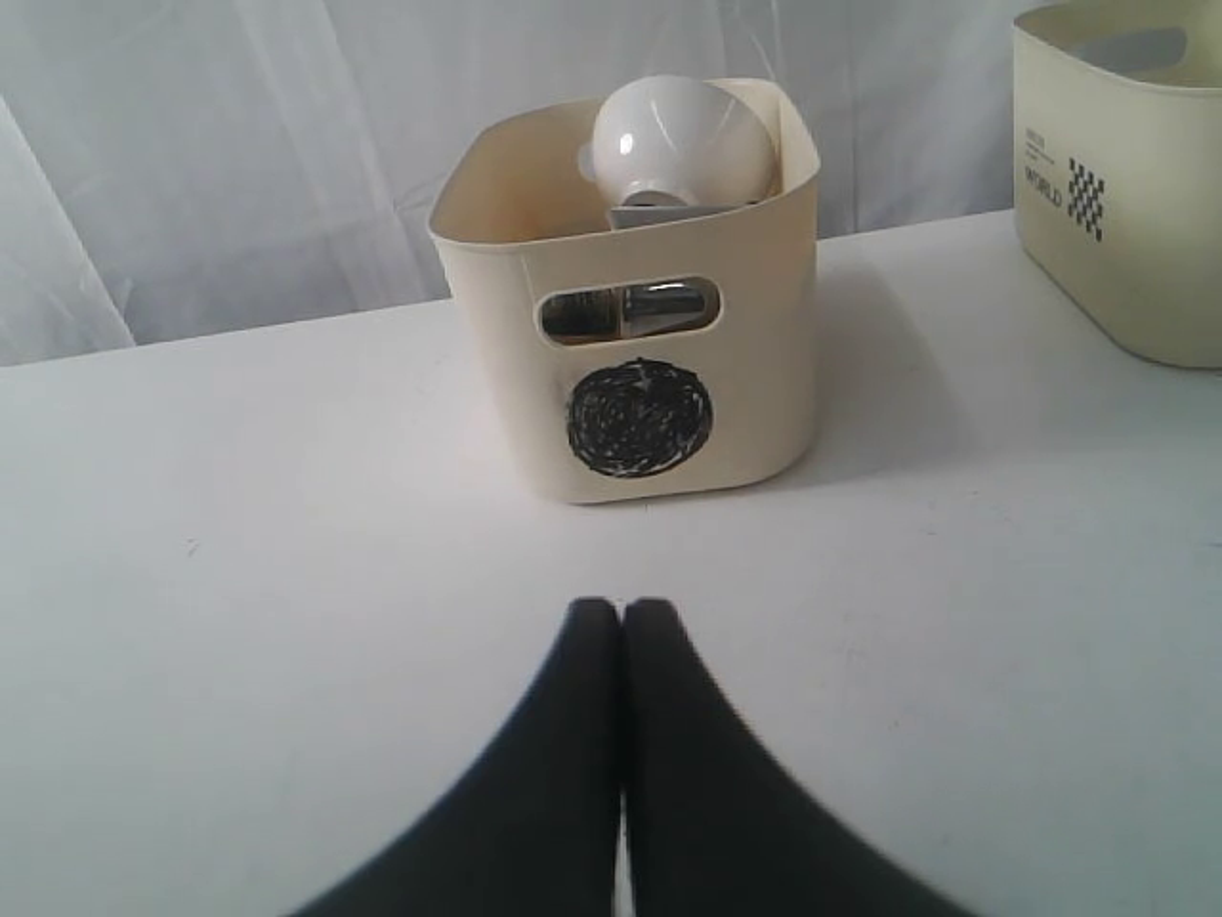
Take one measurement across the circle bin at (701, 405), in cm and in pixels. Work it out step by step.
True span ≈ 15.3 cm
Opposite edges: (467, 323), (813, 269)
Span in the image = √((813 - 467)² + (323 - 269)²) = 350 px
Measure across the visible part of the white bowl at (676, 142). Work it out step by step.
True span ≈ 10.2 cm
Opposite edges: (592, 141), (770, 141)
Span in the image = 770 - 592 = 178 px
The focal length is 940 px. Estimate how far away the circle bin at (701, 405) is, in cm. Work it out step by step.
Distance = focal length · true span / span in the image = 940 · 15.3 / 350 = 41.1 cm
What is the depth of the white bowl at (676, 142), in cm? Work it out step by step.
Distance = focal length · true span / span in the image = 940 · 10.2 / 178 = 53.9 cm
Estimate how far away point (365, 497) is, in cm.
50.6
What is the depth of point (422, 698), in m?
0.369
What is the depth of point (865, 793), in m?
0.301
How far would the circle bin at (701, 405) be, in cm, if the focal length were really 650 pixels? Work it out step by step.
Distance = focal length · true span / span in the image = 650 · 15.3 / 350 = 28.4 cm
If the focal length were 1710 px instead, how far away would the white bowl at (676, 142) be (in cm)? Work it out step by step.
Distance = focal length · true span / span in the image = 1710 · 10.2 / 178 = 98.0 cm
